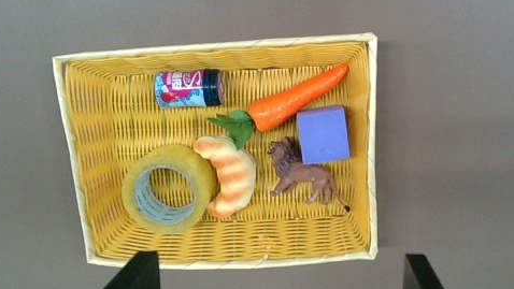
Query: The yellow basket — how wide is it in reality?
Result: 385 mm
Query: The tape — how wide is it in reality?
Result: 108 mm
Query: What is the depth value of the striped croissant toy?
Result: 549 mm
